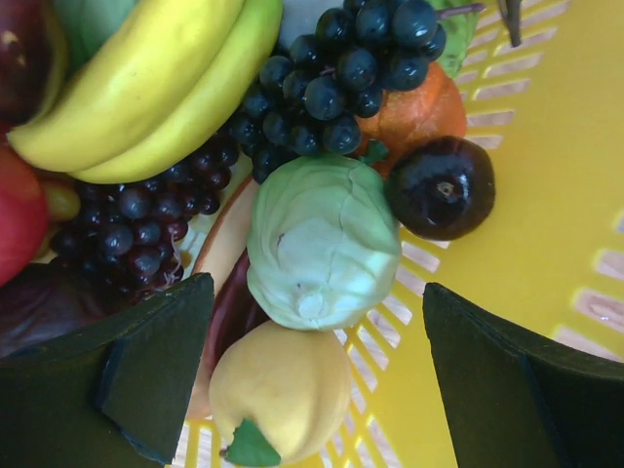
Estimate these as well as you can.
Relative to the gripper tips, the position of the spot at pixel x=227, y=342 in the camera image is lower.
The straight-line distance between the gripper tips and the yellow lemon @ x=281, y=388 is 7.0 cm.
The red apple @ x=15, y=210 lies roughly 13.7 cm from the fingertips.
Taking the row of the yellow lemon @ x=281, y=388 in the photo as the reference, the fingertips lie above it.
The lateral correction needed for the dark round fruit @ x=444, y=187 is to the right.
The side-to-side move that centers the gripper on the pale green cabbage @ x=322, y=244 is 0.2 cm right.
